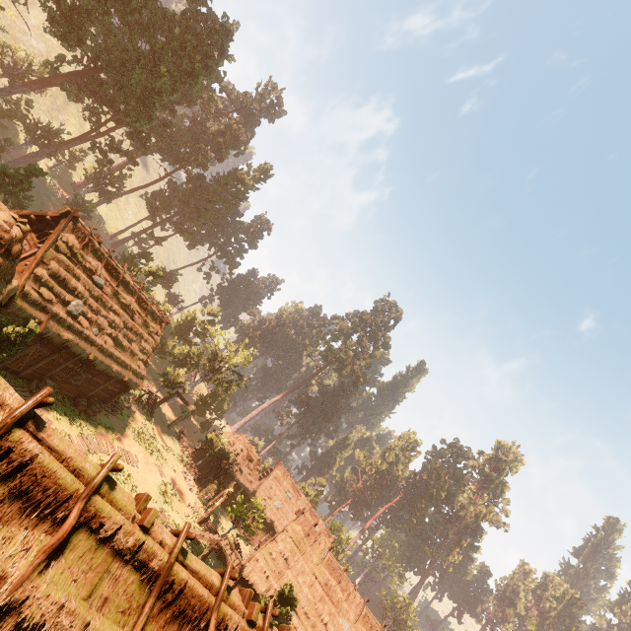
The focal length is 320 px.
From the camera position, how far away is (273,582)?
68.1 ft

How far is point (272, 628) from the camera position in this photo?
8.22 m

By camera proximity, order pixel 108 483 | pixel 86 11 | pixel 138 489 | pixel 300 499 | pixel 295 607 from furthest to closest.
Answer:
pixel 300 499
pixel 86 11
pixel 138 489
pixel 295 607
pixel 108 483

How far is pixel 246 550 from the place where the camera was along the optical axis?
114 ft

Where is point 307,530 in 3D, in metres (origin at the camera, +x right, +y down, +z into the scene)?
(-0.66, 17.00, 24.89)

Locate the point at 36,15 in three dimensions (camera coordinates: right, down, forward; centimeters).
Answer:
(-4660, -5022, 5278)

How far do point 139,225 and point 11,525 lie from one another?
84034 mm

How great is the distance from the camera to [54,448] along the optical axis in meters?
5.25

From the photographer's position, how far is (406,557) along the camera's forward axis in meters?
78.4

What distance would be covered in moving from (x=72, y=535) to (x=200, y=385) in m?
67.7

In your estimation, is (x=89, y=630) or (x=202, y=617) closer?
(x=89, y=630)

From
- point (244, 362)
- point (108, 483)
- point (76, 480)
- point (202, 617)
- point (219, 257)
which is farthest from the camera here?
point (219, 257)

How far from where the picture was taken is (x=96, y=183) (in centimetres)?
4725

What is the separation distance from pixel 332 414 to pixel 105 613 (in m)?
72.4

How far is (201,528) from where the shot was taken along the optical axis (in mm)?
27797

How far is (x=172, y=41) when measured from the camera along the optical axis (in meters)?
33.9

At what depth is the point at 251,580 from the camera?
67.1ft

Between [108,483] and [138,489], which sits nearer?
[108,483]

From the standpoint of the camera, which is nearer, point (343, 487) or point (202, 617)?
point (202, 617)

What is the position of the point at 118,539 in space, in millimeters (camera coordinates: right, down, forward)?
(-3509, 4002, 5629)

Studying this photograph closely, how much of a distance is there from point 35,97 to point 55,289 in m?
54.8

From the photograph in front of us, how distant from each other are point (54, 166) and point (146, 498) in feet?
200

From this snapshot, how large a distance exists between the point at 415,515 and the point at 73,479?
267ft
